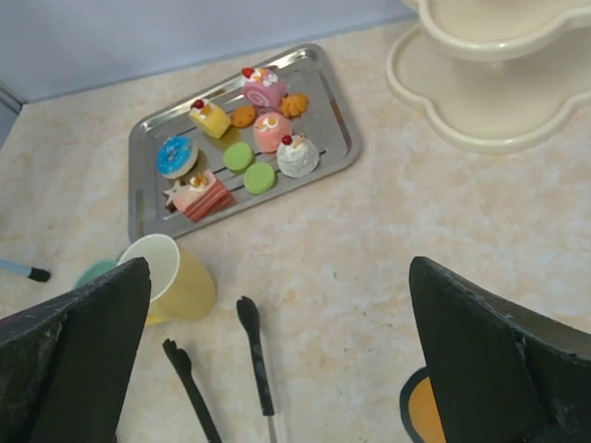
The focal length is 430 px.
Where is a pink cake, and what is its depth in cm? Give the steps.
Position in the image: (264, 89)
Endpoints: (243, 86), (285, 89)
Apparent span = √((285 − 243)² + (89 − 86)²) = 42 px
Actual span ≈ 6.1 cm
Depth = focal length × actual span / apparent span = 430 × 6.1 / 42 = 62.5 cm
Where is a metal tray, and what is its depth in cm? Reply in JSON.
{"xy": [301, 66], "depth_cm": 67.7}
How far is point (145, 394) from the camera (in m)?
0.497
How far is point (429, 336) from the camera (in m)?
0.128
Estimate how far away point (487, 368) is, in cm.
9.3
